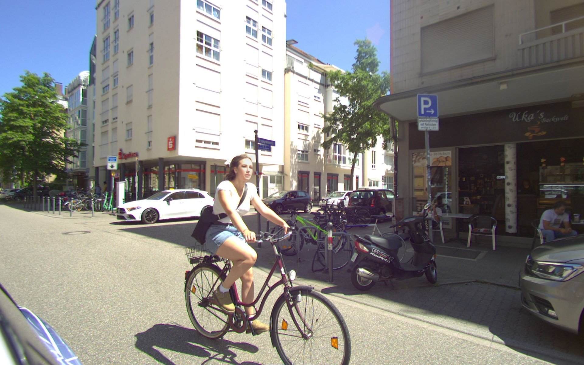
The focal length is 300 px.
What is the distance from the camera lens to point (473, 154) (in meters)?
7.98

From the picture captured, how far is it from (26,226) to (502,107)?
16.5 metres

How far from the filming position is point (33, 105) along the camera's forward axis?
30.0m

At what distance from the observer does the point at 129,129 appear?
23094 millimetres

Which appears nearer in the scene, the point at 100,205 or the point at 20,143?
the point at 100,205

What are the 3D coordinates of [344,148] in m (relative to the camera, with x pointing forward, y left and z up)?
(33.51, -6.32, 3.55)

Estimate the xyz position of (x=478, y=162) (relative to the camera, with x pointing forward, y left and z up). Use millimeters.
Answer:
(7931, -4991, 476)

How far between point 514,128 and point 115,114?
27.0 meters

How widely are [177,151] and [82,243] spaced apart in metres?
10.8

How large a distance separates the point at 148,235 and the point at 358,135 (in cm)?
2166

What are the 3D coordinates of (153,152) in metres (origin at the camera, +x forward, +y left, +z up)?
(20.12, 8.89, 1.87)

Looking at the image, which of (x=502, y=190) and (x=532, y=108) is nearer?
(x=532, y=108)

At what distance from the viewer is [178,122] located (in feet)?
59.2

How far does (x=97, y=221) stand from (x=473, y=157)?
1489 centimetres

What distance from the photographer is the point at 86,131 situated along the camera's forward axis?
4112 cm

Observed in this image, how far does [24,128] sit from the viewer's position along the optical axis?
29735 mm

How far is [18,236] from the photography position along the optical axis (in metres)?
8.98

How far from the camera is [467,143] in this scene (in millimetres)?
8040

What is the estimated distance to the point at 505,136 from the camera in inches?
295

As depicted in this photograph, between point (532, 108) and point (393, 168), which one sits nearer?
point (532, 108)

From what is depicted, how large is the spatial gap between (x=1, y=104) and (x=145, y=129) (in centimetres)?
1857

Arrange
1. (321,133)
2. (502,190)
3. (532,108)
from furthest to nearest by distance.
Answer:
1. (321,133)
2. (502,190)
3. (532,108)

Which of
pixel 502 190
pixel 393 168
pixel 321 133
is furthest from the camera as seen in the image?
pixel 393 168
